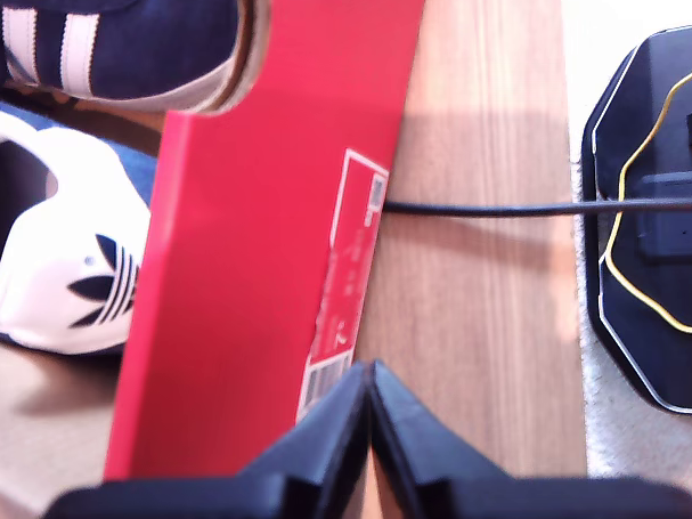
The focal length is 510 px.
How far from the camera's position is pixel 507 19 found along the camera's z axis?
18.7 cm

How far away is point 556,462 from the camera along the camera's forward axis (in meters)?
0.18

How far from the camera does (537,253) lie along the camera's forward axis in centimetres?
18.2

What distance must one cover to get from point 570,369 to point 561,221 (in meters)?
0.05

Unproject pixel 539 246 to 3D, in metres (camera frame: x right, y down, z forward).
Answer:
(0.068, -0.004, 0.181)

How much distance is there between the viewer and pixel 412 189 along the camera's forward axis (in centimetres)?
20.0

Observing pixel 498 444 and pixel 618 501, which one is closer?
pixel 618 501

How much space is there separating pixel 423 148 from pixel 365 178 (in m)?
0.04

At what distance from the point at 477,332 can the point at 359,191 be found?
0.07 m

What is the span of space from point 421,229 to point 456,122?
42mm

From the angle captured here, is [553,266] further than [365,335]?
No

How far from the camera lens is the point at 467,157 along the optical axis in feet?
0.63

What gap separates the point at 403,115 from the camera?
20.1 cm

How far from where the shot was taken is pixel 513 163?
18.5 centimetres

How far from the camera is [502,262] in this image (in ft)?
0.61

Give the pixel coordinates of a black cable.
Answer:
(490, 211)

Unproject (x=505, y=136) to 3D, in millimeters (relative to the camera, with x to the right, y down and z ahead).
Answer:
(58, -45, 187)

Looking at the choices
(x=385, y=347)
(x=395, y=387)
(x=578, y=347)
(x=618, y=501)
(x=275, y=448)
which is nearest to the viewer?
(x=618, y=501)
